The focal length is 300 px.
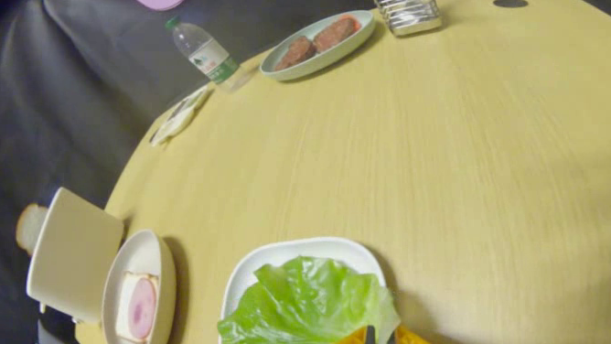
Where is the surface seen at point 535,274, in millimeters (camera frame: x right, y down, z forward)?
(127, 64, 122)

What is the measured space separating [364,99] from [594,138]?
0.783ft

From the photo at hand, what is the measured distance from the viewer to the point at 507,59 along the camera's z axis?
0.253 meters

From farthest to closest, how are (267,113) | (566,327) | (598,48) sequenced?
1. (267,113)
2. (598,48)
3. (566,327)

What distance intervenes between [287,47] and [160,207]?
41.0 centimetres

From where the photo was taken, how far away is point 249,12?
0.717 m

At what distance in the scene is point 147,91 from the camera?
0.988m

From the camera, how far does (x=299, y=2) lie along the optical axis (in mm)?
666

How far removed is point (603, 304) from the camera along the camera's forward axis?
8.4 cm

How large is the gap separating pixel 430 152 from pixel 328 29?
0.396 m

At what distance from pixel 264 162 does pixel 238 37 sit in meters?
0.651

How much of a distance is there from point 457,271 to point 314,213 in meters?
0.132

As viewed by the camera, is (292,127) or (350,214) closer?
(350,214)

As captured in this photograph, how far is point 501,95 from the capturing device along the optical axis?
0.734ft

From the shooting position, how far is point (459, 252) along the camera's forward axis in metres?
0.159

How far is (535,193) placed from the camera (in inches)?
6.01

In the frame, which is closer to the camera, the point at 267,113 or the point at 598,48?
the point at 598,48

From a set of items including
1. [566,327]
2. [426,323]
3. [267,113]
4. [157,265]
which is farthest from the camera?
[267,113]

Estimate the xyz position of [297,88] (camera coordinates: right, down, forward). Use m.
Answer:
(-0.018, -0.146, 0.446)

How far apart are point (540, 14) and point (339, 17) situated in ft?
1.190

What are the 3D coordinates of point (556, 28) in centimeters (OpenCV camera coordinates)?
(29.7, -24.3, 24.8)

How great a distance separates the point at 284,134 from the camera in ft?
1.205

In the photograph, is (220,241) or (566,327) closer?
(566,327)
